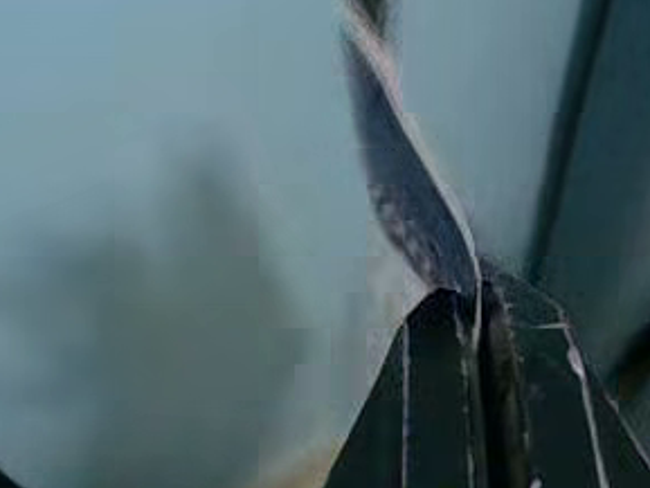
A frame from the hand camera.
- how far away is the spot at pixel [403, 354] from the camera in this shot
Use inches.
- 3.4 inches
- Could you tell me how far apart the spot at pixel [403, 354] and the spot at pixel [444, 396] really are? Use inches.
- 0.3 inches
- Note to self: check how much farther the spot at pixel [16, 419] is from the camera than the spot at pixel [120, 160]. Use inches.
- 3.9 inches
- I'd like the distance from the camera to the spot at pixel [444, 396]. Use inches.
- 3.2 inches
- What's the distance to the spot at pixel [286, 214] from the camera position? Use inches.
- 19.7 inches
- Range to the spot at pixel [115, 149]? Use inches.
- 15.7 inches
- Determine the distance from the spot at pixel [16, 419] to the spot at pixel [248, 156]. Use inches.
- 7.6 inches
